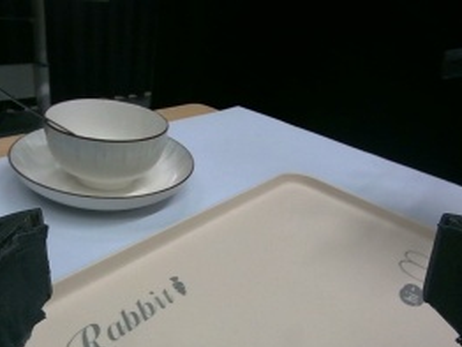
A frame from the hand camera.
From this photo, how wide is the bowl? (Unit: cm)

10.2

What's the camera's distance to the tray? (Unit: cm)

26.4

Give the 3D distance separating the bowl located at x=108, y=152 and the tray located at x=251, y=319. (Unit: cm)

17.7

